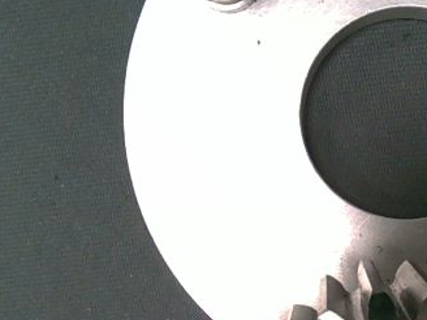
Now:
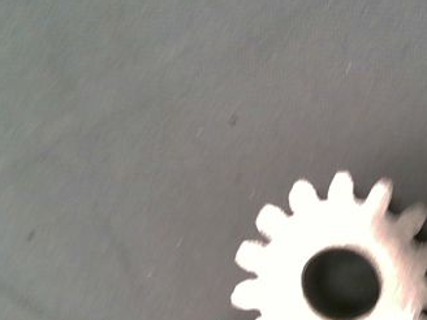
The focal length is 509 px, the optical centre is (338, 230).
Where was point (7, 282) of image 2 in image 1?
out of view
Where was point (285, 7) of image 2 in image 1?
out of view
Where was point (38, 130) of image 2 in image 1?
out of view
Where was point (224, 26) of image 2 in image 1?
out of view
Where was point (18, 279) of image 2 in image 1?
out of view
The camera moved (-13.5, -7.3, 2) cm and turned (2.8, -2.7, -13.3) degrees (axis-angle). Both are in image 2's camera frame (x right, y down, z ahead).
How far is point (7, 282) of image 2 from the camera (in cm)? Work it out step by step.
Match in image 1: out of view, so can't triangulate
Depth by eye: about 12.6 cm
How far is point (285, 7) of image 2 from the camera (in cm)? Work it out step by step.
Match in image 1: out of view, so can't triangulate
Depth by eye: about 12.0 cm
